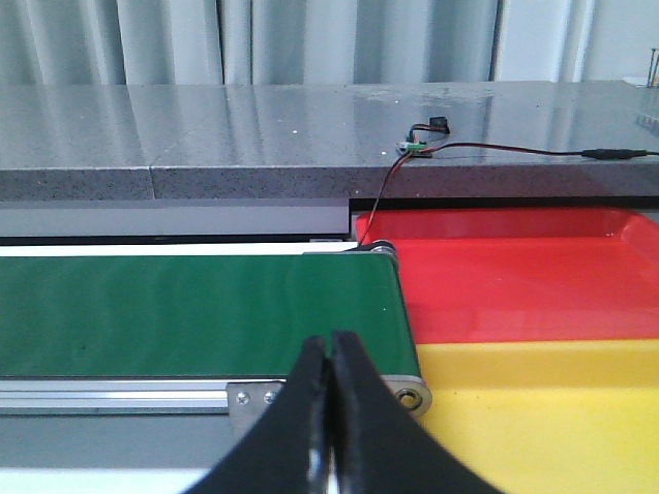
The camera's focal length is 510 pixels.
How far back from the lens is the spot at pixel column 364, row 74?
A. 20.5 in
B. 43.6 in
B. 43.6 in
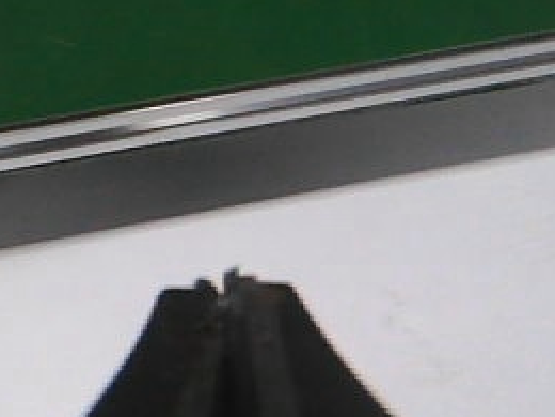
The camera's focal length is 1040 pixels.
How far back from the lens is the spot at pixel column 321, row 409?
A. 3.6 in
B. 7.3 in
A. 3.6 in
